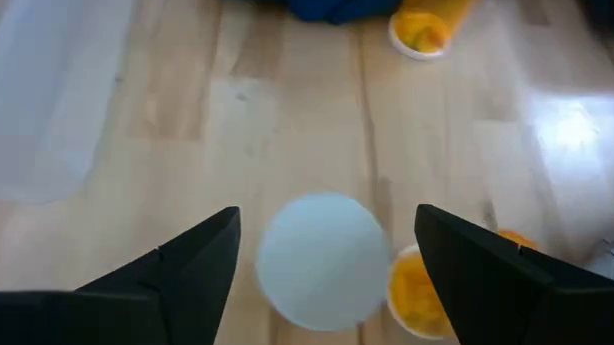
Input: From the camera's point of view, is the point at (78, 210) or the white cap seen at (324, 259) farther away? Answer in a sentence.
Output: Of the white cap seen at (324, 259) and the point at (78, 210), the more distant from the viewpoint is the point at (78, 210).
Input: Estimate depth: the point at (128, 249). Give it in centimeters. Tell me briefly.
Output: The point at (128, 249) sits 16.3 cm from the camera.
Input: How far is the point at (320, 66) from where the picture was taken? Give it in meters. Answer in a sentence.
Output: From the viewpoint of this photo, the point at (320, 66) is 0.220 m away.
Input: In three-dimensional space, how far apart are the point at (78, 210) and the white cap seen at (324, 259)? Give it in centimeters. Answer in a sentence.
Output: Going straight from the point at (78, 210) to the white cap seen at (324, 259) covers 13.6 cm.
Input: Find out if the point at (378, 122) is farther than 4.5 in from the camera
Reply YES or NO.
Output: YES.
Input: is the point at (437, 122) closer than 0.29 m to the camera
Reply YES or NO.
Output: YES.
